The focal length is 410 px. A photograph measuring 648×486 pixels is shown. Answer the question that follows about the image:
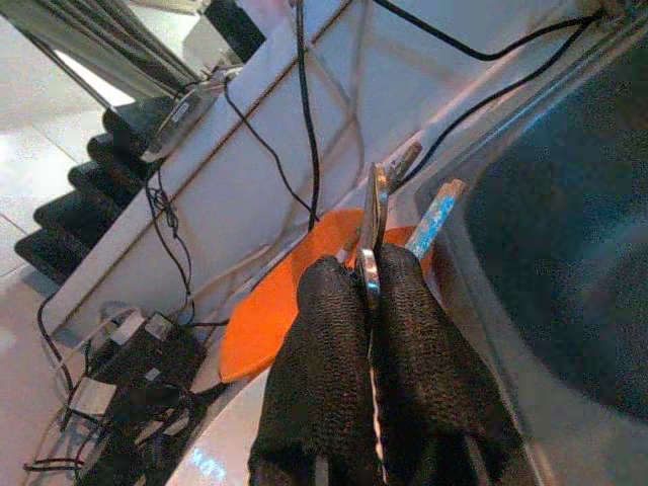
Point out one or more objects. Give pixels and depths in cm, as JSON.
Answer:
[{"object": "thin metal utensil", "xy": [378, 203], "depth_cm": 10.5}, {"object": "pale blue-handled utensil", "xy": [434, 218], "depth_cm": 13.0}]

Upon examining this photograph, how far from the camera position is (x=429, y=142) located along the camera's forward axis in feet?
1.617

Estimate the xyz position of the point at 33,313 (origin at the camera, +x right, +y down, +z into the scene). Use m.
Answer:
(-0.496, 0.116, 0.682)

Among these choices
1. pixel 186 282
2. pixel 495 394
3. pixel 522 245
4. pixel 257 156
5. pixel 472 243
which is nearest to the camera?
pixel 495 394

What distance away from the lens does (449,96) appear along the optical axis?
1.550ft

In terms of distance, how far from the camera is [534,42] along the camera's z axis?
426 mm

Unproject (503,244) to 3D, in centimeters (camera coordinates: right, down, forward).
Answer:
(15.8, 0.0, 36.0)

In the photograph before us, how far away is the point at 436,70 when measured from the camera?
457 millimetres

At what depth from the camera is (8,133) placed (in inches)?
34.74

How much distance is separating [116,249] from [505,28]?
58.4 cm

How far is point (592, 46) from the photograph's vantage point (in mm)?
385

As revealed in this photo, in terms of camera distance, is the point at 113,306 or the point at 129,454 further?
the point at 113,306

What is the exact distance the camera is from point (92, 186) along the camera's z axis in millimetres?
620

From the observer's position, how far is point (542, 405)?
174mm

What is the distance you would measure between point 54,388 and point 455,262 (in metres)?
0.653

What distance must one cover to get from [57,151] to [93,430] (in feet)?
2.211

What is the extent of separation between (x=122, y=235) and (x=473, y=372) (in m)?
0.613

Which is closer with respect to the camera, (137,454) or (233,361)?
(233,361)
